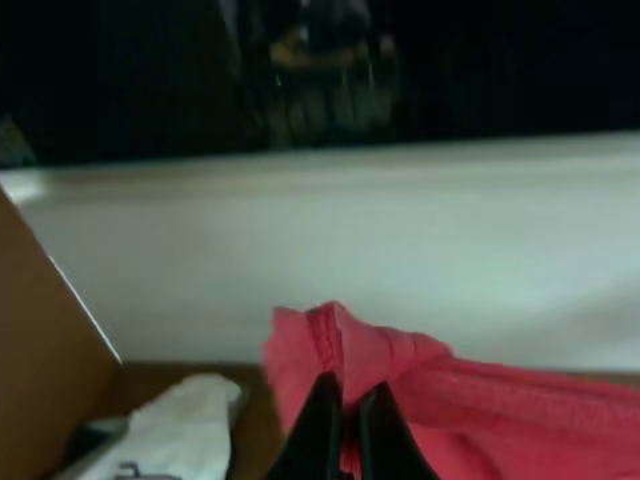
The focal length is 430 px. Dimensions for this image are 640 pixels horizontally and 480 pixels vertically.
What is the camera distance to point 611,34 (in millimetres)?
439

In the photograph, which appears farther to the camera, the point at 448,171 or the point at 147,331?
the point at 147,331

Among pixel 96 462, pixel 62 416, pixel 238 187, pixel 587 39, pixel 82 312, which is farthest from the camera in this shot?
pixel 82 312

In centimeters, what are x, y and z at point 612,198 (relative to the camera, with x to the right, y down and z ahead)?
(35.2, -5.1, 49.0)

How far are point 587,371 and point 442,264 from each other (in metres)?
0.331

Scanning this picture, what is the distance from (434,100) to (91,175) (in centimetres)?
48.1

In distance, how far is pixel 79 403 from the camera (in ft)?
2.479

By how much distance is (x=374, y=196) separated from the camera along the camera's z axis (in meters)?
0.547

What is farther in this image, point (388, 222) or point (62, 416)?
point (62, 416)

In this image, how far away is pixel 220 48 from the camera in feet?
1.744

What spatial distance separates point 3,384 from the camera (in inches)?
24.32

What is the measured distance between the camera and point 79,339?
0.761 m

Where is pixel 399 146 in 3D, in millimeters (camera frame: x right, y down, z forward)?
(104, -122, 557)

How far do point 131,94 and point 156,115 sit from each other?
39mm

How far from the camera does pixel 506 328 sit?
2.130ft

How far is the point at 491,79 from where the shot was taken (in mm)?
490

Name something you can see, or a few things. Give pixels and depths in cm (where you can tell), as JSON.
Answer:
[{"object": "red-orange T-shirt", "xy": [487, 406]}, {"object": "crumpled white cloth", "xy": [182, 426], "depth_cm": 67.1}]

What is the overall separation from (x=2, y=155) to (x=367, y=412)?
777 mm
